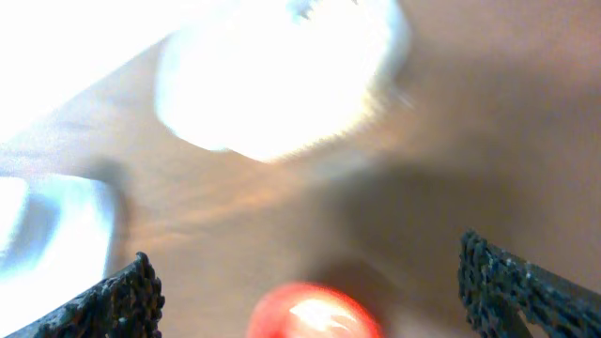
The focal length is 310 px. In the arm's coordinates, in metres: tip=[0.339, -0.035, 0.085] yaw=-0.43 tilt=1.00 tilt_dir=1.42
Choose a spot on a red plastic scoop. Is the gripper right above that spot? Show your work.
Red plastic scoop: at (305, 310)
Going straight down, the gripper lands at: (365, 306)
Offset right in the picture ≈ -0.027 m
Offset up in the picture ≈ -0.004 m
Picture right, in the arm's axes = (cos(yaw), sin(yaw)) = (cos(-0.43), sin(-0.43)) = (0.909, -0.417)
Picture up, in the arm's axes = (-sin(yaw), cos(yaw)) = (0.417, 0.909)
Move = offset right * picture right + offset up * picture up = -0.027 * (0.909, -0.417) + (-0.004) * (0.417, 0.909) = (-0.026, 0.008) m
Target = tip + move = (0.339, -0.035) + (-0.026, 0.008) = (0.313, -0.027) m
Length of the move = sqrt((-0.026)^2 + 0.008^2) = 0.027 m
Lined up (within 0.02 m)? 0.027 >= 0.02, so no
